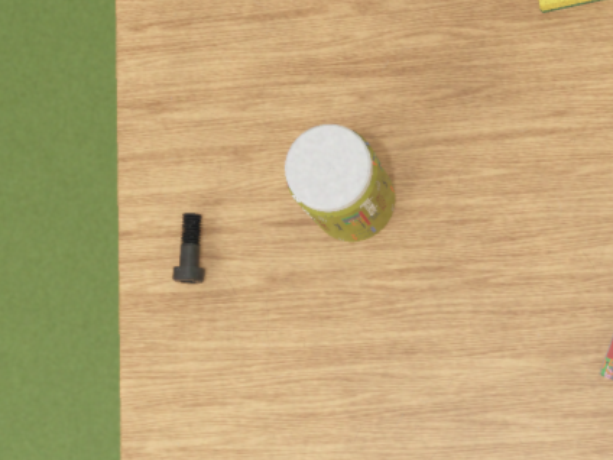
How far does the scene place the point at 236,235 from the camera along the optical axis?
4.557ft

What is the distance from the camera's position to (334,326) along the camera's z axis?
135.3 centimetres

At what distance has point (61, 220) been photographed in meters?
2.103

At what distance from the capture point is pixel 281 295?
4.491 ft

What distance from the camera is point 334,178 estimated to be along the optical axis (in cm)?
123.1

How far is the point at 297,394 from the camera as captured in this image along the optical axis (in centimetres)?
134.8
